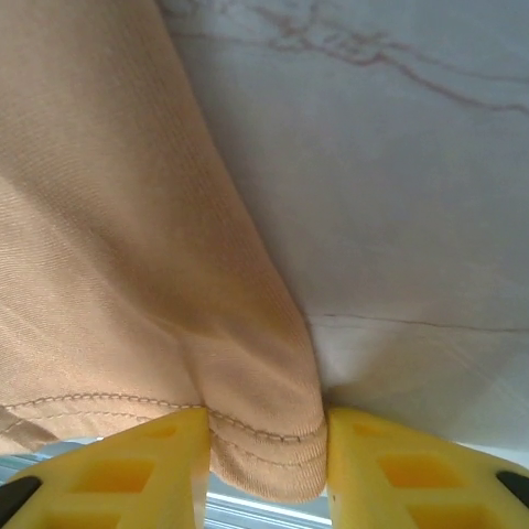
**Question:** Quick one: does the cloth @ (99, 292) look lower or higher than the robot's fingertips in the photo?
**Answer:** higher

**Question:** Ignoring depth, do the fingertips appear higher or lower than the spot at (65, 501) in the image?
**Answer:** higher

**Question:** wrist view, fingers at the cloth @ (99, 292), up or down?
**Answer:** up

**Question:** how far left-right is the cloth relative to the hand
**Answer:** left: 3 centimetres

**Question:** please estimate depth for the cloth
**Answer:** 7 centimetres

